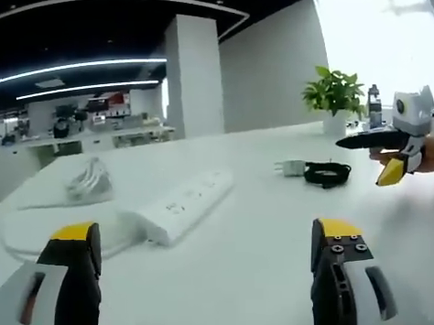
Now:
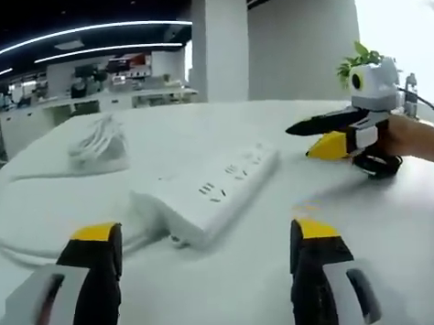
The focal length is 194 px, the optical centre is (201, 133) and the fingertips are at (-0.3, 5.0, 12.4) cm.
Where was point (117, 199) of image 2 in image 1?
[107, 219]
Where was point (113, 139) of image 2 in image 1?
[101, 176]
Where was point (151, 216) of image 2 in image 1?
[132, 227]
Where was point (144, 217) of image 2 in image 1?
[128, 229]
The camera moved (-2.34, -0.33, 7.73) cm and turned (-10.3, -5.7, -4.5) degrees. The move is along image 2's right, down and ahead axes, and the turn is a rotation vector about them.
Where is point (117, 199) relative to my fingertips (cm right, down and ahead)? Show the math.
In image 1: (107, 219)
Lens distortion: too large to triangulate
Estimated depth ~ 19.8 cm
Right of the camera ~ -9.5 cm
Down from the camera ~ 7.5 cm
From the fingertips = (right, down, depth) - fingertips = (-9.5, 7.5, 19.8) - (-0.3, 5.0, 12.4) = (-9.2, 2.5, 7.4) cm
Would the fingertips close on that exact spot? no
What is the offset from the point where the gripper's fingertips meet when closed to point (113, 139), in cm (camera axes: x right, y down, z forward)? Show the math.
In image 1: (101, 176)
Lens distortion: too large to triangulate
Estimated depth ~ 29.9 cm
Right of the camera ~ -14.6 cm
Down from the camera ~ 1.0 cm
From the fingertips = (right, down, depth) - fingertips = (-14.6, 1.0, 29.9) - (-0.3, 5.0, 12.4) = (-14.3, -4.0, 17.5) cm
Would the fingertips close on that exact spot? no
